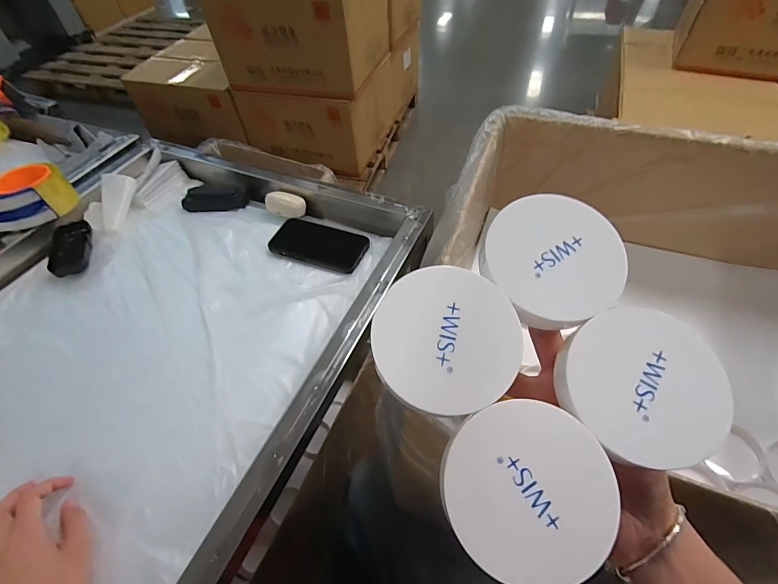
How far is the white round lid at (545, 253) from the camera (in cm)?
22.4
